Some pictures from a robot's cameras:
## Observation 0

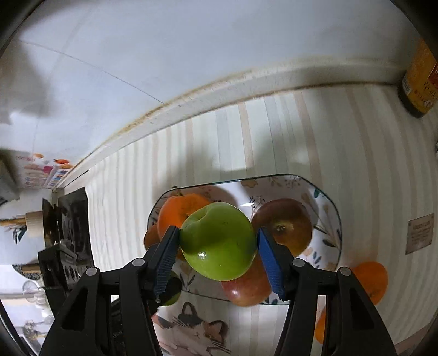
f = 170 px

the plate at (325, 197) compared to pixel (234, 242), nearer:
pixel (234, 242)
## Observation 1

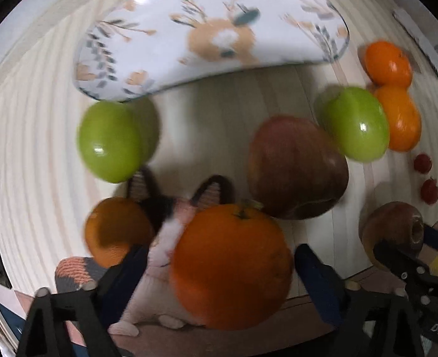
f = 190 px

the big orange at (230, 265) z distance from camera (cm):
8
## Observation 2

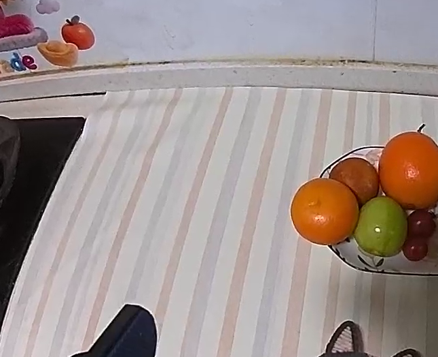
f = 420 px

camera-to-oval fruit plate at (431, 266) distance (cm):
37
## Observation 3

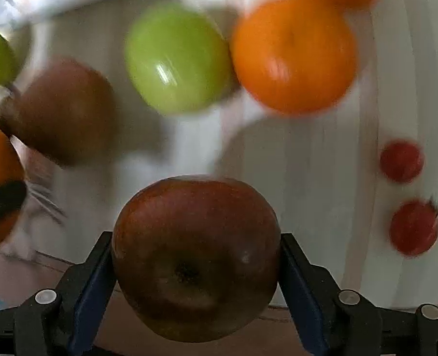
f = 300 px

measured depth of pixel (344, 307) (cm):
7
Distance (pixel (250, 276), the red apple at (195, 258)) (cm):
2
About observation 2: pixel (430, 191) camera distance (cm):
37
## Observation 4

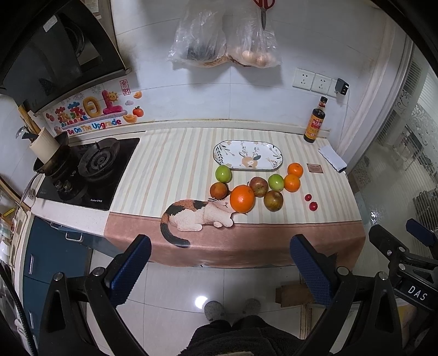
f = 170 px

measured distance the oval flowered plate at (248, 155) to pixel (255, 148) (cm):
5
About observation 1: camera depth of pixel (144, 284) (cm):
13
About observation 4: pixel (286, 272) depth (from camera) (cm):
108
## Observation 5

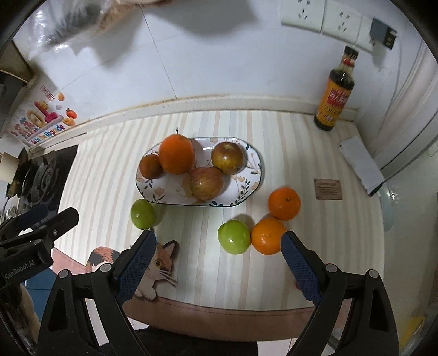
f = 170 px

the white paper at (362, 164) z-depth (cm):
31
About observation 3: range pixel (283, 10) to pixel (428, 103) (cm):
10
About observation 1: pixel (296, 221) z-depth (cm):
13
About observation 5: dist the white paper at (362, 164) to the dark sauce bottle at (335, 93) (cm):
19
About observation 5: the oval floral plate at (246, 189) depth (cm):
33
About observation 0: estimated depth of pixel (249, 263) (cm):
11
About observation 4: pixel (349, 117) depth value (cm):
59
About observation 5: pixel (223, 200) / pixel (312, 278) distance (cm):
26
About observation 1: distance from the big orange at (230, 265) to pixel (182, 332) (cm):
12
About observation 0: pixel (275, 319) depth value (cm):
18
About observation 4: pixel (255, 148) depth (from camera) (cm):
69
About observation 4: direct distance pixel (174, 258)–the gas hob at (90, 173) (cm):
53
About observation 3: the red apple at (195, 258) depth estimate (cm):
9
